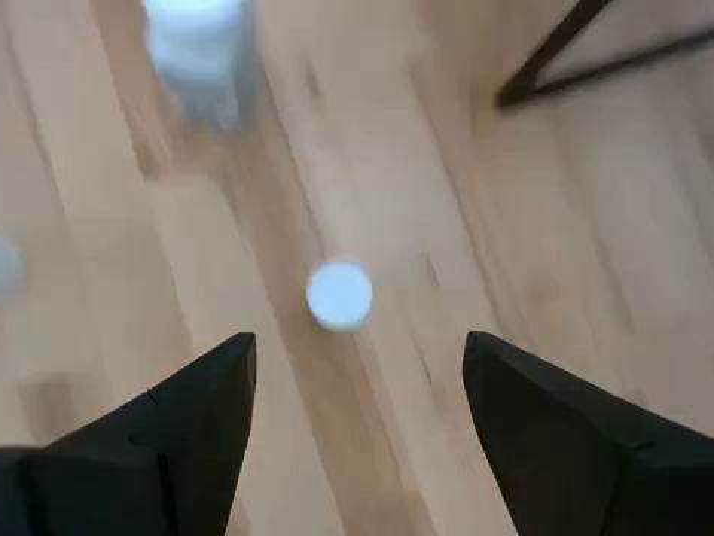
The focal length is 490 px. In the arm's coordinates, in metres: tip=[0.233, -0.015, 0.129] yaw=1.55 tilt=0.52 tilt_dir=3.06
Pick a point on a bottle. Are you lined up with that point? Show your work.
Bottle: pixel (201, 49)
Going straight down, the gripper lands at: (328, 352)
Gap right in the picture ≈ -0.054 m
Gap up in the picture ≈ 0.117 m
Picture right, in the arm's axes = (cos(yaw), sin(yaw)) = (cos(1.55), sin(1.55)) = (0.021, 1.000)
Picture up, in the arm's axes = (-sin(yaw), cos(yaw)) = (-1.000, 0.021)
Move = gap right × picture right + gap up × picture up = -0.054 × (0.021, 1.000) + 0.117 × (-1.000, 0.021) = (-0.118, -0.052) m
New position = tip + move = (0.233, -0.015) + (-0.118, -0.052) = (0.115, -0.067) m
Length of the move = √((-0.118)² + (-0.052)²) = 0.129 m
Lined up (within 0.02 m)? 0.129 ≥ 0.02, so no
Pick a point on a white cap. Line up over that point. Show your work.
White cap: pixel (339, 285)
Going straight down, the gripper lands at: (328, 352)
Gap right in the picture ≈ 0.000 m
Gap up in the picture ≈ 0.027 m
Picture right, in the arm's axes = (cos(yaw), sin(yaw)) = (cos(1.55), sin(1.55)) = (0.021, 1.000)
Picture up, in the arm's axes = (-sin(yaw), cos(yaw)) = (-1.000, 0.021)
Move = gap right × picture right + gap up × picture up = 0.000 × (0.021, 1.000) + 0.027 × (-1.000, 0.021) = (-0.027, 0.001) m
New position = tip + move = (0.233, -0.015) + (-0.027, 0.001) = (0.206, -0.014) m
Length of the move = √((-0.027)² + 0.001²) = 0.027 m
Lined up to begin with (within 0.02 m)? 0.027 ≥ 0.02, so no
